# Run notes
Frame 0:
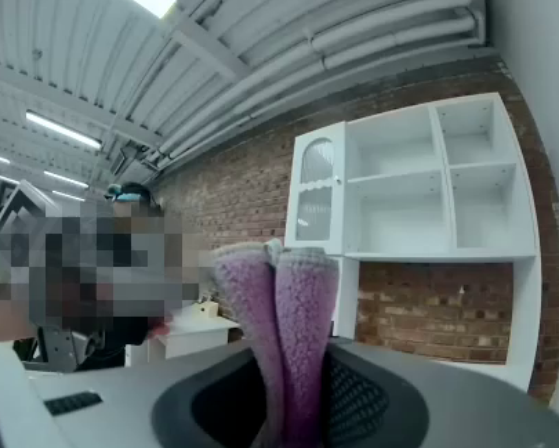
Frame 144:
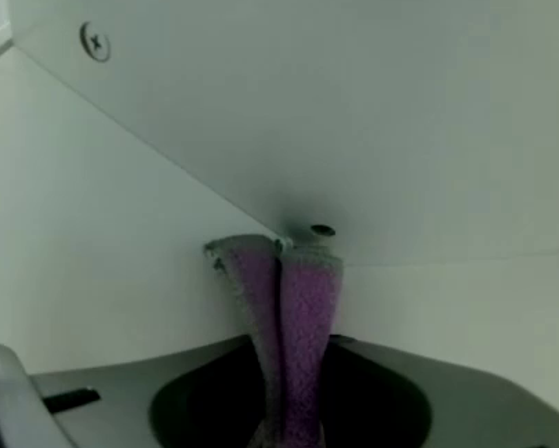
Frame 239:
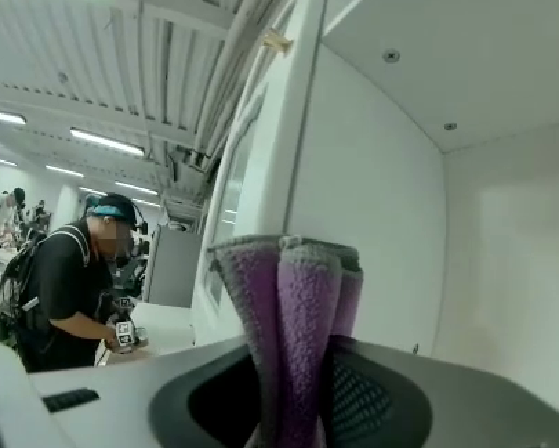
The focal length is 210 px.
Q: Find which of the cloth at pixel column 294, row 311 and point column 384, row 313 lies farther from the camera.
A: point column 384, row 313
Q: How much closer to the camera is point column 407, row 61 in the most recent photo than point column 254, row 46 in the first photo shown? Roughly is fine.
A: 1.4 m
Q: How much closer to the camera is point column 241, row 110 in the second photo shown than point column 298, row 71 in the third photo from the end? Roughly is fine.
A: 1.3 m
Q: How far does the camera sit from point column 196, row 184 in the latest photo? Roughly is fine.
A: 4.1 m
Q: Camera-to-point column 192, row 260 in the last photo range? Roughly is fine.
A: 2.3 m
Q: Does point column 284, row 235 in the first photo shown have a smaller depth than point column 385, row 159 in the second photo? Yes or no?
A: no
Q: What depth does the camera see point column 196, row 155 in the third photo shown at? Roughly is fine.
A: 2.7 m
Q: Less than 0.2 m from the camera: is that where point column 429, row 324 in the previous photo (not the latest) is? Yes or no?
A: yes
